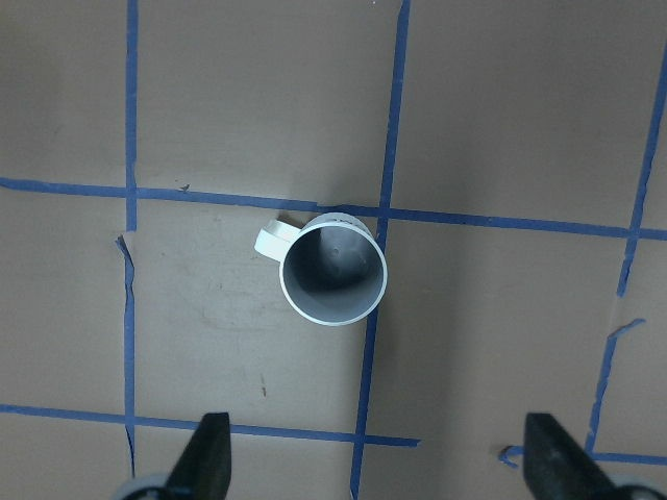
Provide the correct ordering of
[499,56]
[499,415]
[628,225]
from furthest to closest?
[499,415] → [628,225] → [499,56]

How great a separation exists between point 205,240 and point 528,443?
0.38 m

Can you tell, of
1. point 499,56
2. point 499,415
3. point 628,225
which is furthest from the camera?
point 499,415

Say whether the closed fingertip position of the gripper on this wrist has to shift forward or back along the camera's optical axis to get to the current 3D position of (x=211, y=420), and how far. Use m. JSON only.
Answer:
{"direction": "back", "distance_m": 0.022}

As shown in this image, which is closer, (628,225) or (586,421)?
(628,225)

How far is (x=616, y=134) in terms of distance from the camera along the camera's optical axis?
0.44m

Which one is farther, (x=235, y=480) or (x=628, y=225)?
(x=235, y=480)

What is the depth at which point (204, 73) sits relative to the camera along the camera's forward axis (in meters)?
0.43

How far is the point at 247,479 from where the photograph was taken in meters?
0.52

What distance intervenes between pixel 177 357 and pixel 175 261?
3.92 inches

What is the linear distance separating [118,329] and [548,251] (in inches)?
16.91

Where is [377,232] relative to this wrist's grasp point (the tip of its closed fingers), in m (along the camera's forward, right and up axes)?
(0.302, 0.027, 0.076)

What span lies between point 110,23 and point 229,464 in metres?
0.42

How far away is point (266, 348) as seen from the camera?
48.7 centimetres

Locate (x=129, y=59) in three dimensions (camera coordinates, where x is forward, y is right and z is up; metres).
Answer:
(0.433, -0.185, 0.173)

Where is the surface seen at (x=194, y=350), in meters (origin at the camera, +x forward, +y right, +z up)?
(0.487, -0.143, -0.099)

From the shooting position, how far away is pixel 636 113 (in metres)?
0.44

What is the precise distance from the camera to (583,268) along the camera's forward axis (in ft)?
1.53

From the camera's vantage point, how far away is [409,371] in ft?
1.61

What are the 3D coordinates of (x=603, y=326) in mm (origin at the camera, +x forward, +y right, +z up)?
(479, 266, -74)

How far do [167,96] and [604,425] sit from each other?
0.54 metres

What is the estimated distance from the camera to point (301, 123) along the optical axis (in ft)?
1.45

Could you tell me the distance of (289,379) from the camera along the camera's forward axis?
1.618 ft

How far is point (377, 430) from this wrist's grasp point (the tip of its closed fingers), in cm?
36.8

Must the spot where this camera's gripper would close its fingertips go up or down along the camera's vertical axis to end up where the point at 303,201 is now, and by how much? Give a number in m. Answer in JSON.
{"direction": "up", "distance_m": 0.105}

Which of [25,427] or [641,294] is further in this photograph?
[25,427]

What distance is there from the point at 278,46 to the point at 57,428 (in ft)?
1.47
